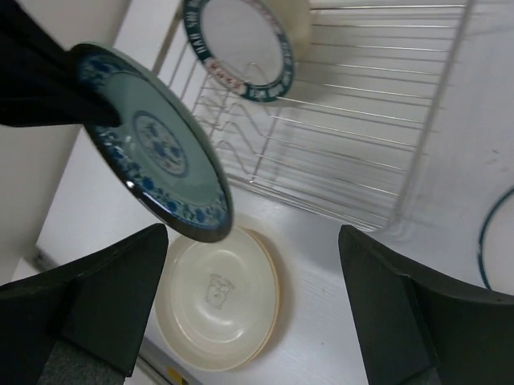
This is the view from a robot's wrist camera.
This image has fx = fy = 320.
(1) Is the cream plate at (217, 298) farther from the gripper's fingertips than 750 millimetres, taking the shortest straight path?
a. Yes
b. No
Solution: b. No
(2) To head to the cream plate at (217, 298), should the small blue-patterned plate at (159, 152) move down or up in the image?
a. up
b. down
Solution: b. down
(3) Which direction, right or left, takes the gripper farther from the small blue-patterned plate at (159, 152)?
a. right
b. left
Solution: a. right
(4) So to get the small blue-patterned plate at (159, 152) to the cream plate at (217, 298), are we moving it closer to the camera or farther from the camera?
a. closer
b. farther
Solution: b. farther
